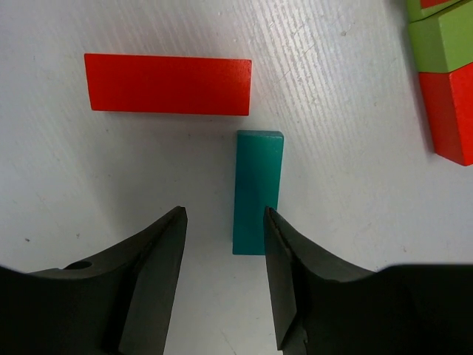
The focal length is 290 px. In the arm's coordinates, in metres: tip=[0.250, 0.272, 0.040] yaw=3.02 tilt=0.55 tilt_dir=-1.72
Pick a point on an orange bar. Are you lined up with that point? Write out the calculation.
Orange bar: pixel (166, 84)
Where the gripper would land: (225, 192)
Offset right in the picture ~ -0.026 m
Offset up in the picture ~ 0.063 m
Picture right, in the arm's axes = (cos(yaw), sin(yaw)) = (cos(3.02), sin(3.02)) = (-0.993, 0.121)
Picture up, in the arm's axes = (-sin(yaw), cos(yaw)) = (-0.121, -0.993)
Move = offset right * picture right + offset up * picture up = -0.026 * (-0.993, 0.121) + 0.063 * (-0.121, -0.993) = (0.018, -0.066) m
Target = tip + move = (0.250, 0.272) + (0.018, -0.066) = (0.268, 0.206) m
Length of the move = sqrt(0.018**2 + (-0.066)**2) = 0.068 m
Lined up (within 0.02 m)? 0.068 >= 0.02, so no
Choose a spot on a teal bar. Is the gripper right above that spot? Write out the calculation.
Teal bar: pixel (256, 191)
Where the gripper would land: (225, 192)
Offset right in the picture ~ 0.018 m
Offset up in the picture ~ 0.006 m
Picture right, in the arm's axes = (cos(yaw), sin(yaw)) = (cos(3.02), sin(3.02)) = (-0.993, 0.121)
Picture up, in the arm's axes = (-sin(yaw), cos(yaw)) = (-0.121, -0.993)
Move = offset right * picture right + offset up * picture up = 0.018 * (-0.993, 0.121) + 0.006 * (-0.121, -0.993) = (-0.019, -0.004) m
Target = tip + move = (0.250, 0.272) + (-0.019, -0.004) = (0.231, 0.268) m
Length of the move = sqrt((-0.019)**2 + (-0.004)**2) = 0.019 m
Lined up (within 0.02 m)? 0.019 < 0.02, so yes
